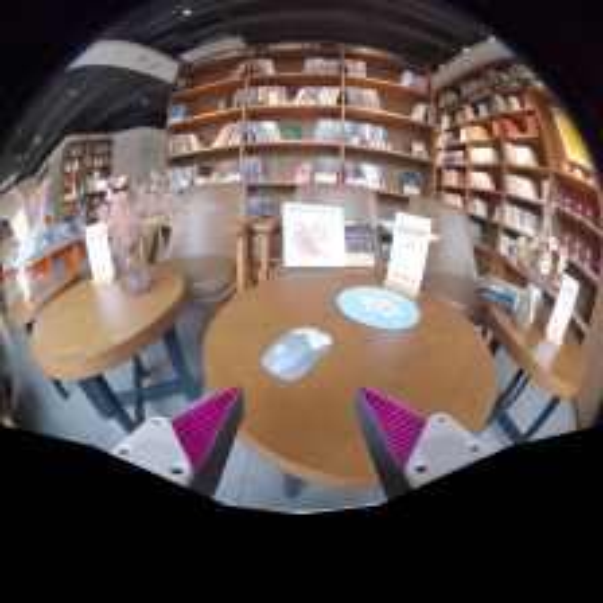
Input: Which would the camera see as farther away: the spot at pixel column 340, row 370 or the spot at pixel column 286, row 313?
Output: The spot at pixel column 286, row 313.
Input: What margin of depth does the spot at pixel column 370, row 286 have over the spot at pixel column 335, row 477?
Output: 44.1 cm.
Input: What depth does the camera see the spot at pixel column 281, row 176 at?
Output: 204.6 cm.
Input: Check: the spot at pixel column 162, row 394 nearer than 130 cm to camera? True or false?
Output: True.
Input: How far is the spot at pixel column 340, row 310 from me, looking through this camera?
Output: 51.5 cm.
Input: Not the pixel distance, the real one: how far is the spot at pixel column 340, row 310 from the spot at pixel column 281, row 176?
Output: 197.7 cm.
